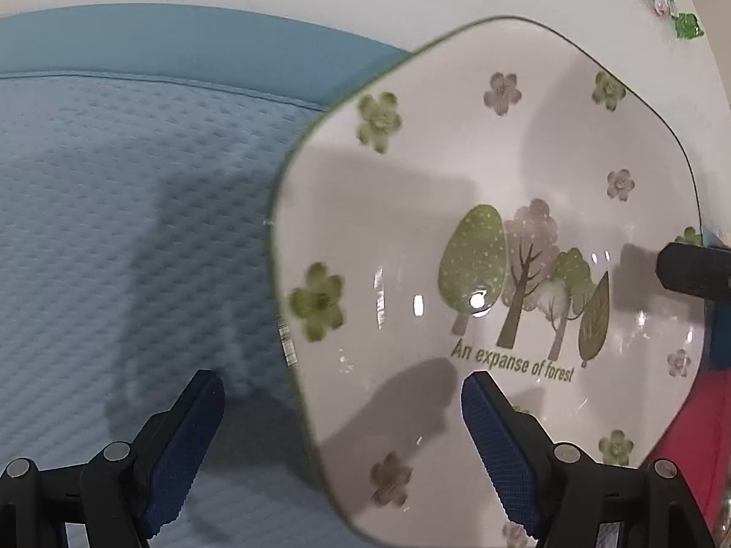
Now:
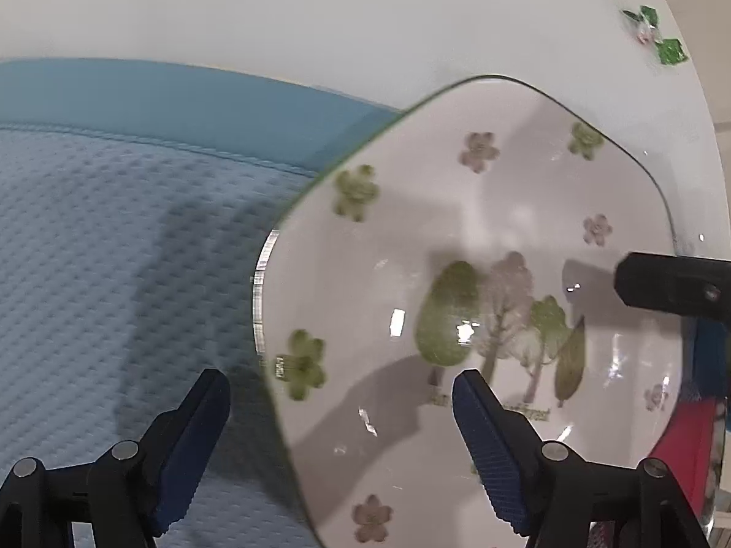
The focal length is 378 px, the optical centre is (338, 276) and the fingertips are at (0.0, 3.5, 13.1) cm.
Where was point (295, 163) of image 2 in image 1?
[312, 99]
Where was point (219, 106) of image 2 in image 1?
[233, 40]
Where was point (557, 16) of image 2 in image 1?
out of view
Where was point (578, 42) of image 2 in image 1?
[598, 10]
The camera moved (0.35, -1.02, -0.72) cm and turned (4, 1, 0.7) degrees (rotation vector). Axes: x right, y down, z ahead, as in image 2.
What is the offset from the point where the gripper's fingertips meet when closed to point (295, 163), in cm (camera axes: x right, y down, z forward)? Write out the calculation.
Same point in image 1: (312, 99)
Lens distortion: too large to triangulate
Depth by eye: about 11.9 cm
Right of the camera = (x - centre x) * depth / focal length = (295 - 338) * 11.9 / 378 = -1.4 cm
Down from the camera = (y - centre y) * depth / focal length = (163 - 276) * 11.9 / 378 = -3.6 cm
Offset = (right, down, depth) - fingertips = (-1.4, -3.6, 11.9) - (0.0, 3.5, 13.1) = (-1.4, -7.1, -1.2) cm
Is that point where the fingertips would close? no
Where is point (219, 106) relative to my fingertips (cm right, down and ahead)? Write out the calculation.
Same point in image 1: (233, 40)
Lens distortion: too large to triangulate
Depth by eye: about 11.6 cm
Right of the camera: about -4.1 cm
Down from the camera: about -5.9 cm
Offset = (right, down, depth) - fingertips = (-4.1, -5.9, 11.6) - (0.0, 3.5, 13.1) = (-4.1, -9.4, -1.5) cm
Is that point where the fingertips would close? no
